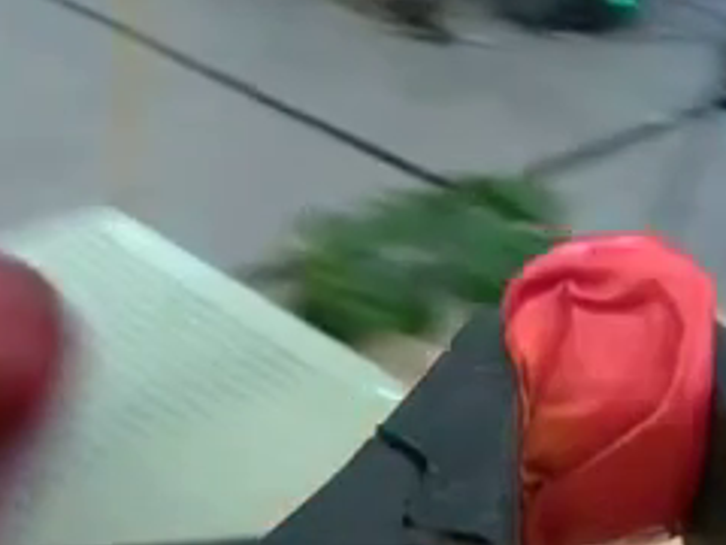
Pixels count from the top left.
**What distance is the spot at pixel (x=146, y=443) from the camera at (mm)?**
371 millimetres

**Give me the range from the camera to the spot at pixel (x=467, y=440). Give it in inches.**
3.0 inches

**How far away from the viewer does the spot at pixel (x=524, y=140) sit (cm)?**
344.5 centimetres

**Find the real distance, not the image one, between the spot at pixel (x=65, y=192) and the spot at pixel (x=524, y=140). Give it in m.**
1.557 metres

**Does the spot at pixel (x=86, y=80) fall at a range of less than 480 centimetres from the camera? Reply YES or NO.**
YES

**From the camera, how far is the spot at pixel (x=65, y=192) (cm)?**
272.9 centimetres

